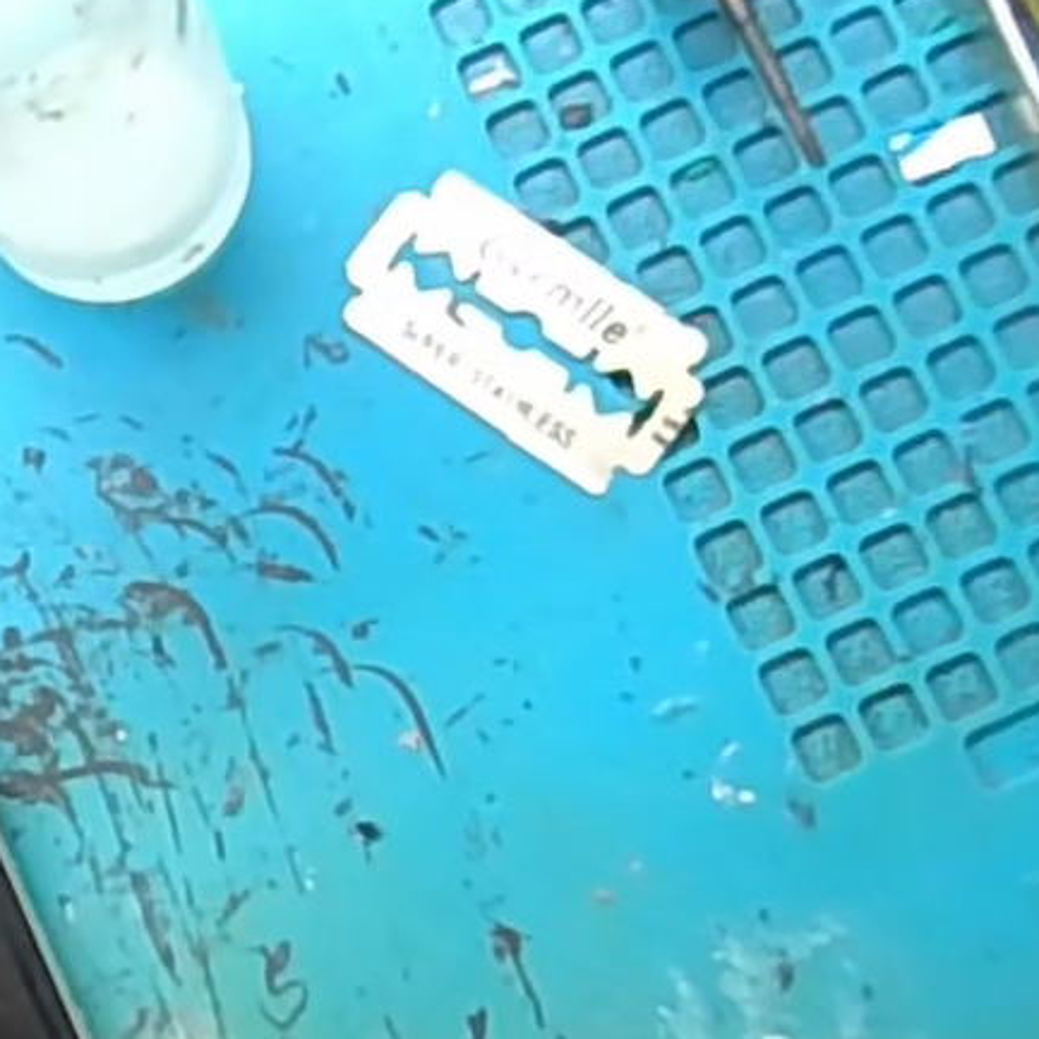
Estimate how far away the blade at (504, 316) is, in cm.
18.4
